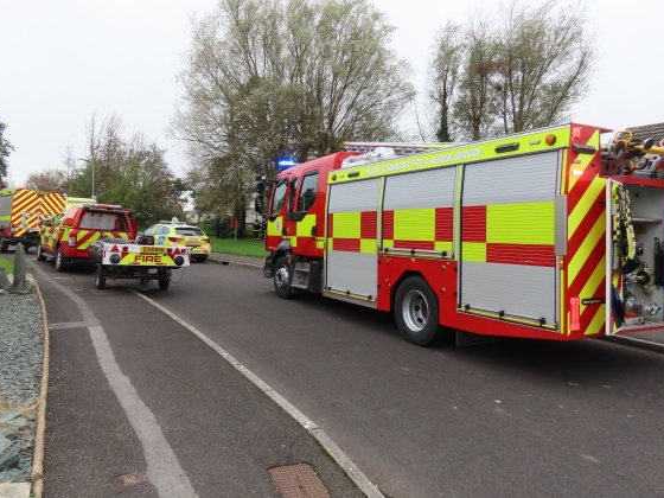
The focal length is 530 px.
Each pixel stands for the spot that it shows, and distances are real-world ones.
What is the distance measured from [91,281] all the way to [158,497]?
459 inches

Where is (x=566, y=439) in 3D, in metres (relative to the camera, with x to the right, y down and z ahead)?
(1.81, 1.48, 4.11)

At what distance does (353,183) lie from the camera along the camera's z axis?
341 inches

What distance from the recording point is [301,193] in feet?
34.7

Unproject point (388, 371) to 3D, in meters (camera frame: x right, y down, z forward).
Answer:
(0.62, 1.36, 5.86)

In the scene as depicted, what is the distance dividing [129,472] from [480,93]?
28202 millimetres

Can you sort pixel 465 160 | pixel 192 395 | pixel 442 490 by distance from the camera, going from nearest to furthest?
pixel 442 490, pixel 192 395, pixel 465 160

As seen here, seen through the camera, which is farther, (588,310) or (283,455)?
(588,310)

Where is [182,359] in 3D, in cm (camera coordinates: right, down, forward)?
(-176, 130, 614)

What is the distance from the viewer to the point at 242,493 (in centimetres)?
316

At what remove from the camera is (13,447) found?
11.0 ft

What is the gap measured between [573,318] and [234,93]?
25011 mm

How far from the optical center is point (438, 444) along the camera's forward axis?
13.0ft

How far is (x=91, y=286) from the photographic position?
41.4ft

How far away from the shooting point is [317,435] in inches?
157

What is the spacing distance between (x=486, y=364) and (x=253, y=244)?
1004 inches

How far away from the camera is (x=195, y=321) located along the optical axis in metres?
8.51

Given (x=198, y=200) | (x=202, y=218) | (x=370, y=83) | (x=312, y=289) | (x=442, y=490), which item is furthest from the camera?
(x=202, y=218)

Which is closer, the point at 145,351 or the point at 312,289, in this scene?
the point at 145,351

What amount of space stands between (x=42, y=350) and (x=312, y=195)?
18.0ft

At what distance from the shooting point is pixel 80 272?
15.6m

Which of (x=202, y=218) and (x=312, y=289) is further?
(x=202, y=218)

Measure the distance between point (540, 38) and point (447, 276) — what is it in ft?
77.3
